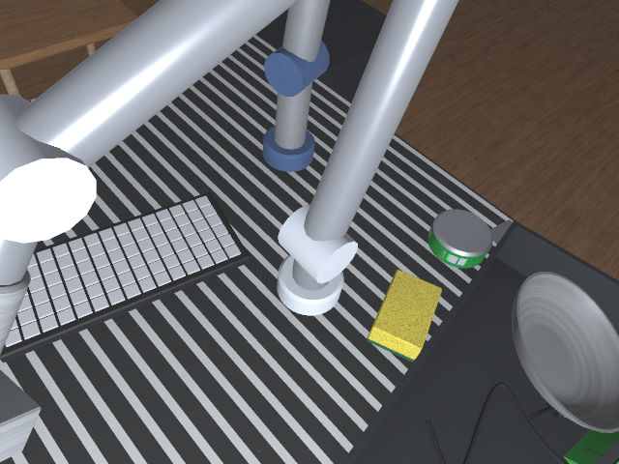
Q: What is the direct line distance between the keyboard seen at (122, 270) and the sponge seen at (404, 315)? Tell me briefly.
A: ~13.8 inches
Q: What is the direct line distance between the spot at (378, 431) and the bowl seen at (568, 350)? Tell me briefly.
A: ~9.3 inches
Q: What is the direct line distance between the spot at (244, 5) and the can seen at (459, 238)? Tell me briefly.
A: ~19.3 inches
Q: What is the direct line distance between the spot at (378, 443) and the spot at (453, 380)? Tell me briefly.
A: ~4.8 inches
Q: What is the direct line distance between the spot at (507, 281) and the spot at (271, 233)? Tell me briefly.
A: ~13.1 inches
Q: Which is nearer in depth, the can seen at (459, 238) or the bowl seen at (568, 350)? Tell me briefly.
A: Going with the bowl.
Q: What distance is the sponge seen at (404, 315) from the camera at? Answer in a sentence.
A: I'd estimate 24.0 inches.
Q: how far behind the spot at (453, 380), depth-wise, is the spot at (507, 281)? Tell me briefly.
A: Looks like 3.9 inches.
